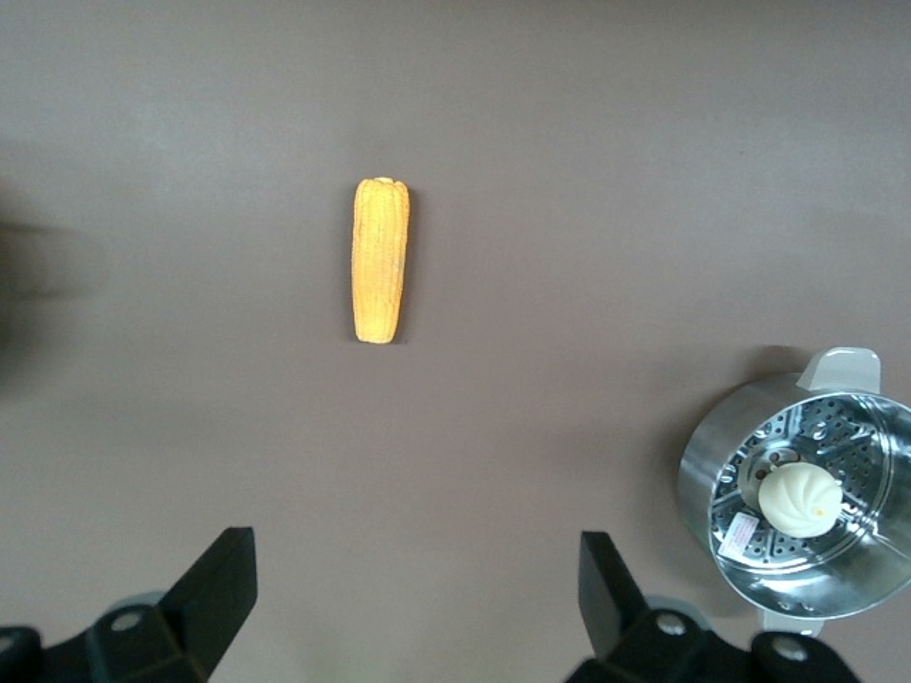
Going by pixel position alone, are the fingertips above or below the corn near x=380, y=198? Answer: below
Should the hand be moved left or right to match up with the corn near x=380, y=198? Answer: left
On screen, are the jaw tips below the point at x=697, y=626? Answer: no
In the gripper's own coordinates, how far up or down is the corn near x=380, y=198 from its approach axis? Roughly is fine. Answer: up by 0.15 m
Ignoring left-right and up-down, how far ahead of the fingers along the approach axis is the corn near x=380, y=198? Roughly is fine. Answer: 0.36 m
